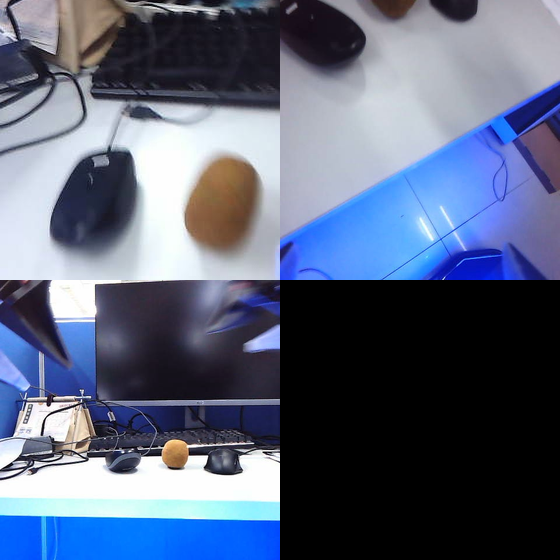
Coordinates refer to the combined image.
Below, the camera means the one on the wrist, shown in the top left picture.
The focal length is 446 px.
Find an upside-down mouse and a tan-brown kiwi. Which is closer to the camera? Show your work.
Upside-down mouse: at (93, 196), depth ≈ 35.3 cm
Tan-brown kiwi: at (223, 199), depth ≈ 30.9 cm
Comparison: 30.9 < 35.3
Closer to the camera: tan-brown kiwi
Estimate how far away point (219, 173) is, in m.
0.33
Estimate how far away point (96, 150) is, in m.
0.45
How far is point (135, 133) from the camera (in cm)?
46.0
